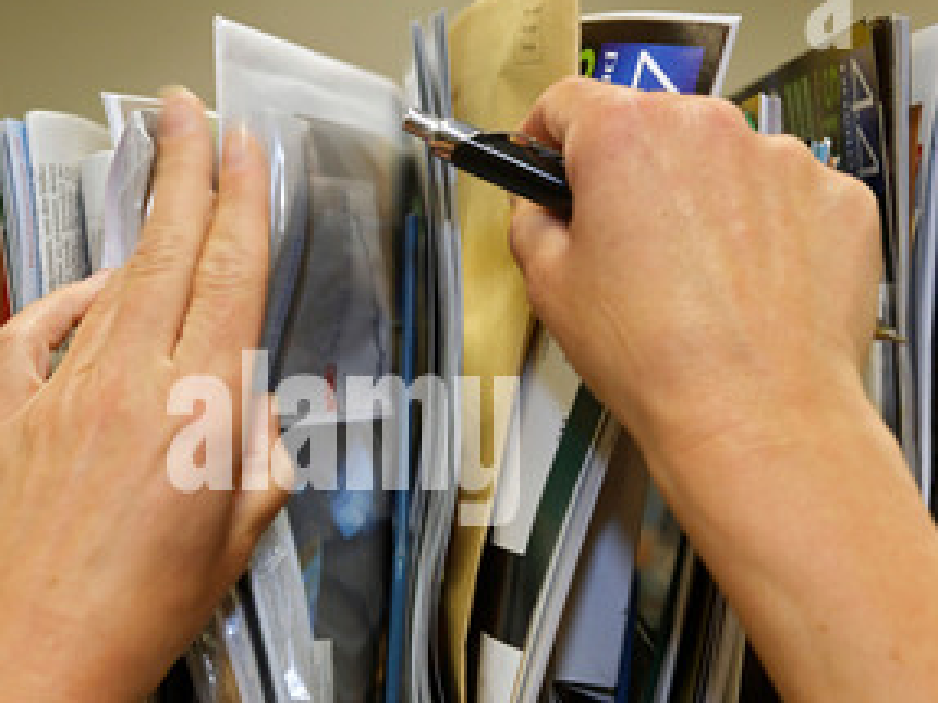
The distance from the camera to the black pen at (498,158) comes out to 315 millimetres.
